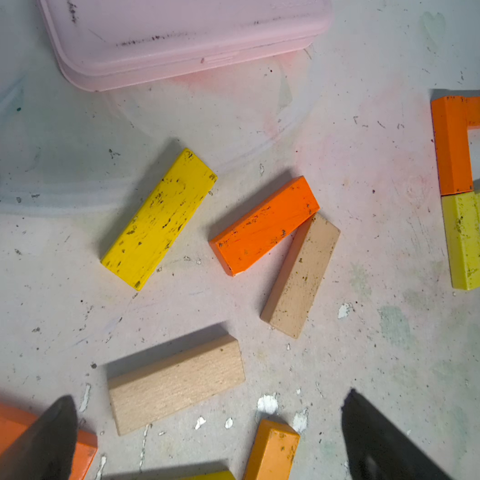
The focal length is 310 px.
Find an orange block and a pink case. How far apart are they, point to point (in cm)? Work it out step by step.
Orange block: at (274, 218), depth ≈ 22.7 cm
Pink case: at (159, 5), depth ≈ 18.3 cm
Difference in the image plane ≈ 14.2 cm
Depth difference = 22.7 - 18.3 = 4.4 cm
Straight-line distance = √(difference in the image plane² + depth difference²) = √(14.2² + 4.4²) = 14.9 cm
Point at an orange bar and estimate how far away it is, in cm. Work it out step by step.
Position in the image: (448, 113)
Opposite edges: (435, 147), (468, 144)
Size in pixels = √((468 - 435)² + (147 - 144)²) = 33 px
True size ≈ 3.1 cm
Depth = focal length × true size / size in pixels = 310 × 3.1 / 33 = 29.1 cm
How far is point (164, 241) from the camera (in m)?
0.198
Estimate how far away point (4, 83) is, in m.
0.181
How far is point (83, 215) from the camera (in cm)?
19.4
